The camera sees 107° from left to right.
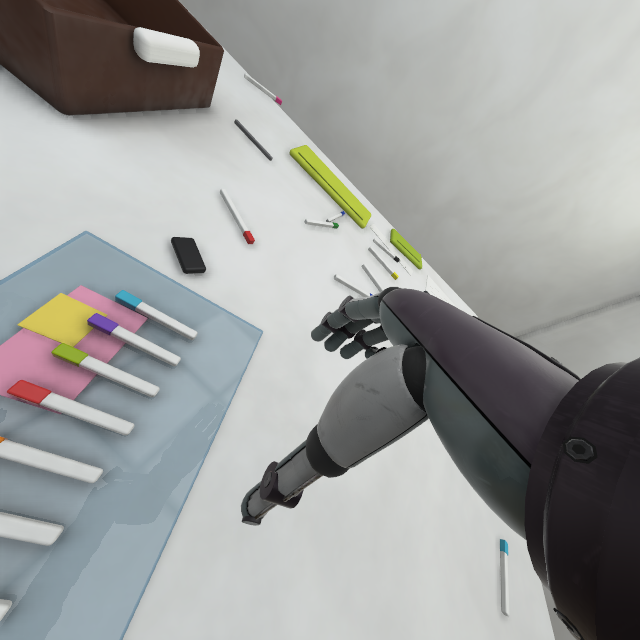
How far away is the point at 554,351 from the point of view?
1573 millimetres

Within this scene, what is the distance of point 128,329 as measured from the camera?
0.975 ft

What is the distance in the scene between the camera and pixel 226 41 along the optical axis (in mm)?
1230

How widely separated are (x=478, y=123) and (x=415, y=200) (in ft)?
1.369

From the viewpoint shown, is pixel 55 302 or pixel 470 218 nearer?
pixel 55 302

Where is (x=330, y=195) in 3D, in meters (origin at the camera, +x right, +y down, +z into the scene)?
(0.037, -0.439, 0.826)

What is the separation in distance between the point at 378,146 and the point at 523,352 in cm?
162.6

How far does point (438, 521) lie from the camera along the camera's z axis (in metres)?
0.466

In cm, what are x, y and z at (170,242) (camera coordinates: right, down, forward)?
(-25.0, -12.9, 39.1)

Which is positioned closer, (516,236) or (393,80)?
(393,80)

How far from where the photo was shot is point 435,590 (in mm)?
395

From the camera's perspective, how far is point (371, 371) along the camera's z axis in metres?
0.085

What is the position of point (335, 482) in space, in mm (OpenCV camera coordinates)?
(25, 261, 375)

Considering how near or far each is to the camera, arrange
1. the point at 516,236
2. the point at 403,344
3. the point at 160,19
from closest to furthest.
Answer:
the point at 403,344 → the point at 160,19 → the point at 516,236

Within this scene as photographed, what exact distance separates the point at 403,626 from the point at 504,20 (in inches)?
72.90

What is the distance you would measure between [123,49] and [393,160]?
4.285ft

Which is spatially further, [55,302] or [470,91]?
[470,91]

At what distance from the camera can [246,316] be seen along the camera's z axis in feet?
1.359

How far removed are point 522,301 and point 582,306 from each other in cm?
32.9

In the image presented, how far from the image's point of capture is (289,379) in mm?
409

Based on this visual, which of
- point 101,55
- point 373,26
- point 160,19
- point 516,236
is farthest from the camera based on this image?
point 516,236

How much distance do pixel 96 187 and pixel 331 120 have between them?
1383 millimetres

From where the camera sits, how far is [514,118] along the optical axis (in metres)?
1.099
